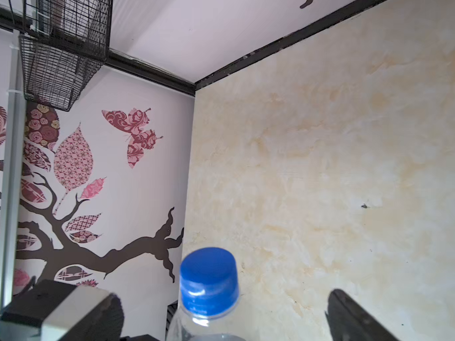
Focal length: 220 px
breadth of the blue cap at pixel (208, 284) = 0.028m
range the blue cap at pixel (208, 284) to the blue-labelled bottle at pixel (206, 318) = 0.019m
